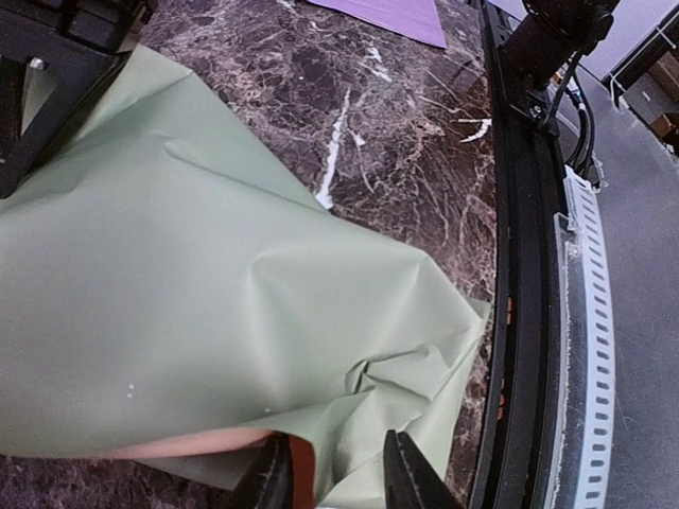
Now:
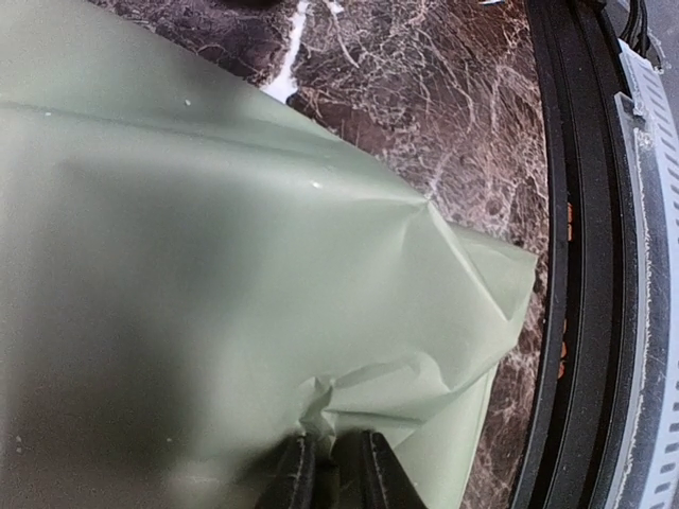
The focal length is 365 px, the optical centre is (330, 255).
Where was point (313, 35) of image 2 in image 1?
[343, 162]
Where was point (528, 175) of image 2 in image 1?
[482, 278]
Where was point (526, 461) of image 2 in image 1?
[477, 475]
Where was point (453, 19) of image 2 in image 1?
[440, 156]
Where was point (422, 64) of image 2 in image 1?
[416, 193]
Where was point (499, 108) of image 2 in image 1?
[465, 229]
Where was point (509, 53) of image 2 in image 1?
[477, 185]
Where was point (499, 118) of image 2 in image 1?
[465, 236]
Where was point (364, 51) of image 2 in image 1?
[378, 180]
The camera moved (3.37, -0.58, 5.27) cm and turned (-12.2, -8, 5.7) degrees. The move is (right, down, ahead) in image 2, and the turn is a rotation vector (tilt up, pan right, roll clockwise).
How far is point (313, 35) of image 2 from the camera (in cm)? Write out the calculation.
Match in image 1: (343, 162)
Lens distortion: too large to triangulate
Estimated depth ≈ 12.9 cm
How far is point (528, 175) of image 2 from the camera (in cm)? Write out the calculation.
Match in image 1: (482, 278)
Lens distortion: too large to triangulate
Estimated depth ≈ 12.8 cm
